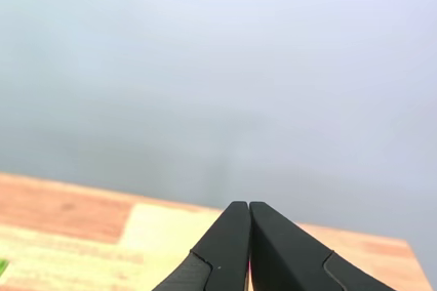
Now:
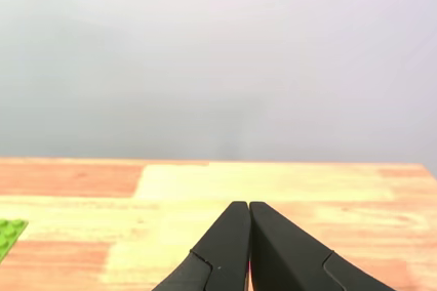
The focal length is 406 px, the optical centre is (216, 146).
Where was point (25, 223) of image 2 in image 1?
[5, 264]
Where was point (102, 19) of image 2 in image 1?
[111, 15]
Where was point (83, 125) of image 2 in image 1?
[77, 115]
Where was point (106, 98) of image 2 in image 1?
[104, 93]
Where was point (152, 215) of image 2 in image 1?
[134, 270]
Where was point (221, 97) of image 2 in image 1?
[220, 110]
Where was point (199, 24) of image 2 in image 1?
[210, 35]
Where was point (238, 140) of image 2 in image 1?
[230, 154]
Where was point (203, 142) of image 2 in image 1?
[196, 151]
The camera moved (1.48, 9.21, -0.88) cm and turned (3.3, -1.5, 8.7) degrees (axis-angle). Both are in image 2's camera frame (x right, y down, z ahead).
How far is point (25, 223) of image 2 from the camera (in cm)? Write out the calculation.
Same point in image 1: (5, 264)
Lens distortion: small
With the camera's turn undone = (5, 264) rotated by (-3.3, 1.5, -8.7) degrees = (36, 318)
Shift in y = 318 - 223 = 95 px
Pixels from centre = 318 - 146 = 172 px
Depth = (focal length × move down - pixels from centre × move ahead) / shift = (406 × 9.21 - 172 × (-0.88)) / 95 = (3739.26 - (-151.36)) / 95 = 3890.62 / 95 = 41.0 cm
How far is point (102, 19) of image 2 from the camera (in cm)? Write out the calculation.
Same point in image 1: (111, 15)
Lens distortion: small
With the camera's turn undone = (111, 15) rotated by (-3.3, 1.5, -8.7) degrees = (107, 57)
Shift in y = 57 - 19 = 38 px
Pixels from centre = 57 - 146 = -89 px
Depth = (focal length × move down - pixels from centre × move ahead) / shift = (406 × 9.21 - (-89) × (-0.88)) / 38 = (3739.26 - 78.32) / 38 = 3660.94 / 38 = 96.3 cm
